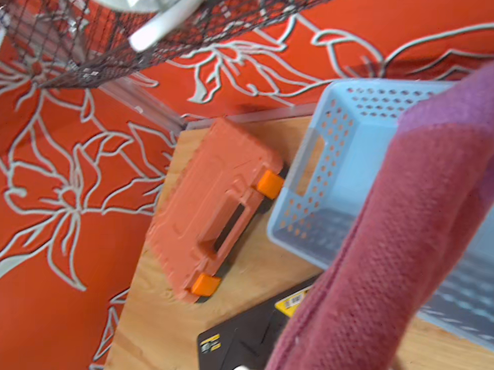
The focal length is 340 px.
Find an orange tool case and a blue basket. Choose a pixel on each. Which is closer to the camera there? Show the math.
Orange tool case: at (212, 209), depth ≈ 55.3 cm
Blue basket: at (357, 101), depth ≈ 44.3 cm
Depths: 44.3 < 55.3
Answer: blue basket
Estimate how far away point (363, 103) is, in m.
0.441
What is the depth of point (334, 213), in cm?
47.3
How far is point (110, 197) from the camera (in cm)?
74.2
